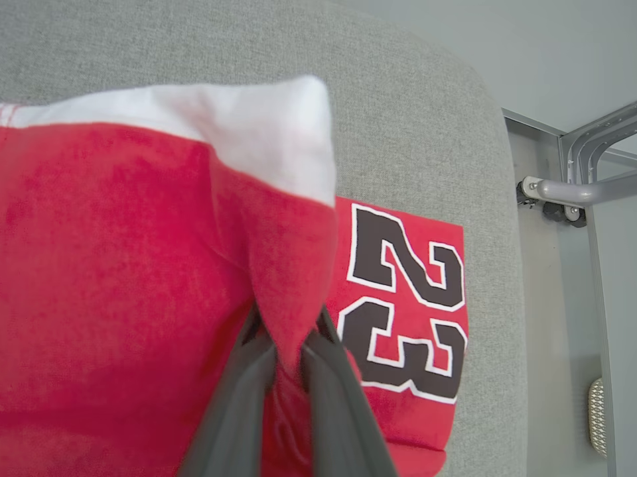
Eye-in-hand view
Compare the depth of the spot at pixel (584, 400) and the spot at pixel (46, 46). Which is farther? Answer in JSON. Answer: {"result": "spot at pixel (584, 400)"}
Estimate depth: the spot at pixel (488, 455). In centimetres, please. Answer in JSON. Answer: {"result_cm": 21.0}
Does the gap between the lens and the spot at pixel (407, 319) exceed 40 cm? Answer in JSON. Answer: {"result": false}
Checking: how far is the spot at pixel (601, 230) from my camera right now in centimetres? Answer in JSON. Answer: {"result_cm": 74.8}
